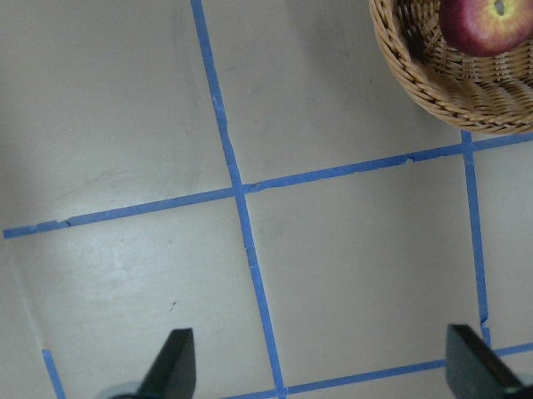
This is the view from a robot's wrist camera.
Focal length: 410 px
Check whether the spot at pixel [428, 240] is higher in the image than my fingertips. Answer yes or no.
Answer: yes
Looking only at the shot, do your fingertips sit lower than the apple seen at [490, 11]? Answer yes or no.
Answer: yes
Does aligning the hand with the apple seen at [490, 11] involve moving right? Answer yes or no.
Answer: yes
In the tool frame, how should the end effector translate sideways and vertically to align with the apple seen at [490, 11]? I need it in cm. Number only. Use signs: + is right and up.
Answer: 14.6, 17.6
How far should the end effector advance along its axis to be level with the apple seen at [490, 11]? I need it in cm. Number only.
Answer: 18.2
